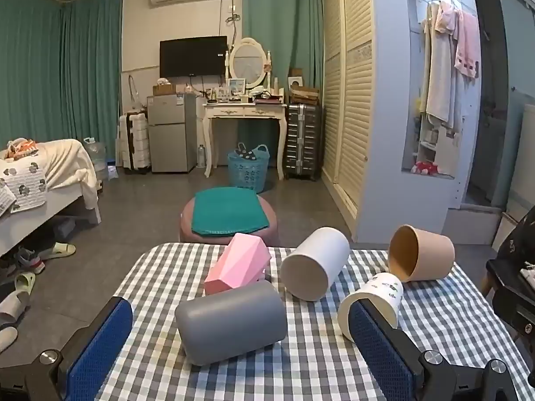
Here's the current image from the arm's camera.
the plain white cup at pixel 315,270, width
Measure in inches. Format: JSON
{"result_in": 2.6}
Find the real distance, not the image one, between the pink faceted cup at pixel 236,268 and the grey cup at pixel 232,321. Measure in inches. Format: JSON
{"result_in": 3.8}
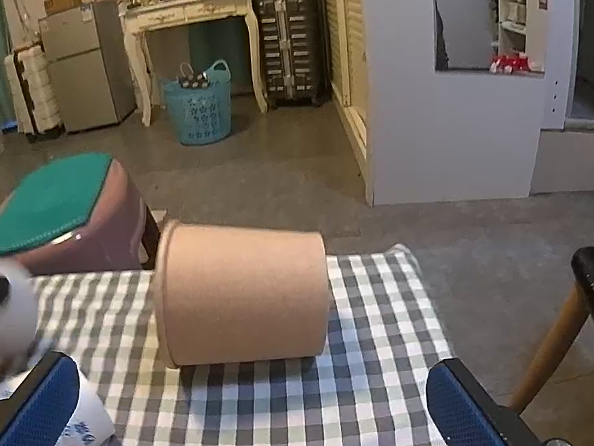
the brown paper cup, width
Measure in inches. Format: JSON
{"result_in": 3.5}
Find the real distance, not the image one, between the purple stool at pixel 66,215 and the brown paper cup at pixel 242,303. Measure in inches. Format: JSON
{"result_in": 17.3}
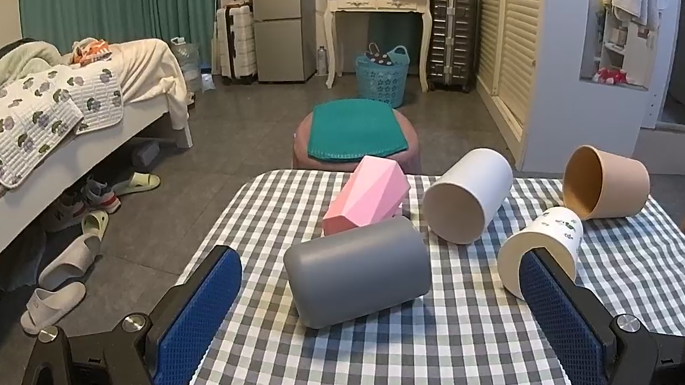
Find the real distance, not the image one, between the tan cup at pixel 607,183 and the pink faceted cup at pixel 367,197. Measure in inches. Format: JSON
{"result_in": 10.1}
